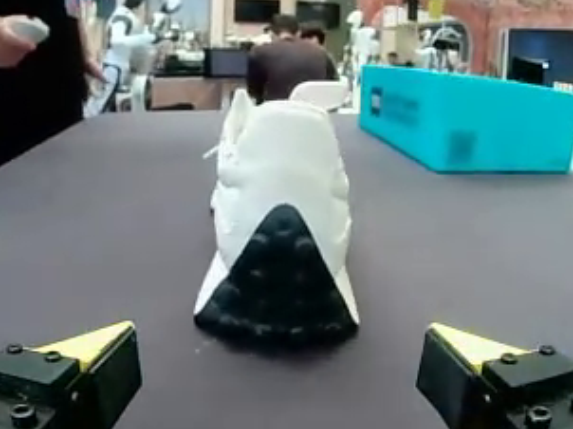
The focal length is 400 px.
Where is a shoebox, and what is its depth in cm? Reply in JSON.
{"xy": [458, 122], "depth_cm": 51.8}
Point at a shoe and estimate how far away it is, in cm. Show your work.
Pixel: (277, 283)
Endpoints: (276, 101), (276, 344)
Span in pixels = 344 − 101 = 243 px
Real span ≈ 12.1 cm
Depth = focal length × real span ÷ span in pixels = 400 × 12.1 ÷ 243 = 19.9 cm
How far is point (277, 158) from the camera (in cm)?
18.0
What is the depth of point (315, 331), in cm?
19.7
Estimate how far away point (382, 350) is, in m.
0.198
